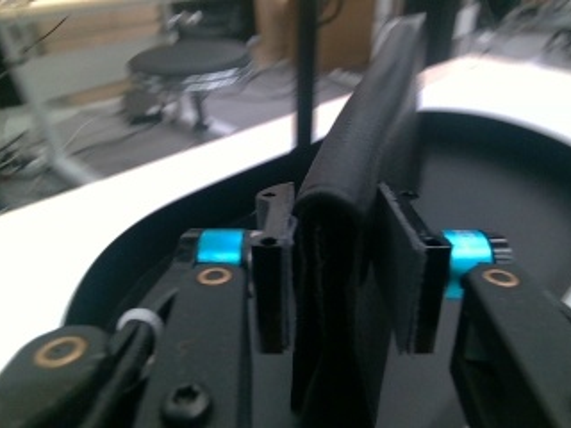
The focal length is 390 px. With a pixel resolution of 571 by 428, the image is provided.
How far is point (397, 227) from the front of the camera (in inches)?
3.45

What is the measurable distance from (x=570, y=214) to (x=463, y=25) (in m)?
2.350

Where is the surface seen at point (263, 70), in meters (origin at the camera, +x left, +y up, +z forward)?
(0.143, 0.943, 2.537)

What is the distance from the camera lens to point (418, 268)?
77mm

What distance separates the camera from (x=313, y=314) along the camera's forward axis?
0.093 m

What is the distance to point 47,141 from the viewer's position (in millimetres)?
1465

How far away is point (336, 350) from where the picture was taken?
3.83 inches

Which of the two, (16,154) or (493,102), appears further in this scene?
(16,154)

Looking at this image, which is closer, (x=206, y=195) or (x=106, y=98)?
(x=206, y=195)

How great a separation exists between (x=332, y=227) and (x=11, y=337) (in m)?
0.159

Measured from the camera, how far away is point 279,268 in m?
0.080

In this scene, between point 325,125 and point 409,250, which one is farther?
point 325,125

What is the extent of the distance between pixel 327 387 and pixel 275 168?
0.142 metres

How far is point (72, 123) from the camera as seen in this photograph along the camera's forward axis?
1925 mm

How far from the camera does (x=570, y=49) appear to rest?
2.833 metres

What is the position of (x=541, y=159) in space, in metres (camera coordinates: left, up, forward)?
(-0.171, 0.036, 0.249)

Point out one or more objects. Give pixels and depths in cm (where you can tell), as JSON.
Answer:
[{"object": "tray", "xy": [502, 179], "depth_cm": 25.4}, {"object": "wallet", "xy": [370, 134]}]

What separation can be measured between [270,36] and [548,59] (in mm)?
1948
